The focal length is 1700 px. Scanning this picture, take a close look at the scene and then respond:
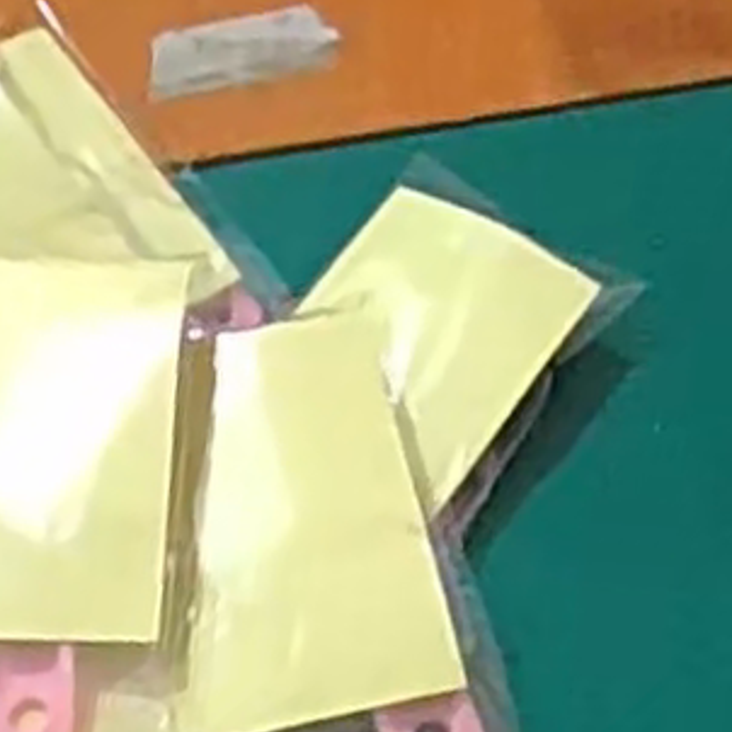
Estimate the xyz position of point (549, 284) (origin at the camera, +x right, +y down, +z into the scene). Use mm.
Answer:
(44, -19, 408)

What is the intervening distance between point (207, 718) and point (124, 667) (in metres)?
0.020

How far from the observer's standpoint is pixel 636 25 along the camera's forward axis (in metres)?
0.475

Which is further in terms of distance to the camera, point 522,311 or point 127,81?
point 127,81

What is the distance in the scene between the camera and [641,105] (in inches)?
18.02

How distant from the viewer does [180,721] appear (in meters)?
0.344

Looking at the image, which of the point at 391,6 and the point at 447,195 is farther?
the point at 391,6

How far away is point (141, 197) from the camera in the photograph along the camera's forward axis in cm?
41.6

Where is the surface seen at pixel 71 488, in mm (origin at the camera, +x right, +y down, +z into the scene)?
(-62, 26, 360)

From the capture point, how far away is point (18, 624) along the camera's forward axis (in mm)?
347

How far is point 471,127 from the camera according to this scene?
1.490 feet

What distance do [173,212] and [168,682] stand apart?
4.87 inches

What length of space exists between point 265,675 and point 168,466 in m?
0.049

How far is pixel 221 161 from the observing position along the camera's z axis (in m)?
0.437

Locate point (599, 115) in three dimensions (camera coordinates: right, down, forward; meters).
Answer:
(0.062, -0.067, 0.457)

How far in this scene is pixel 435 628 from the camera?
1.155ft

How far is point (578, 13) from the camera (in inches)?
18.82

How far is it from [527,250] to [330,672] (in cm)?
12.2

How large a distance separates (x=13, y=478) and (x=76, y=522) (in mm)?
19

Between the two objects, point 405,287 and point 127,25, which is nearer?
point 405,287

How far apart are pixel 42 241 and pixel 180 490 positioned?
7.5cm
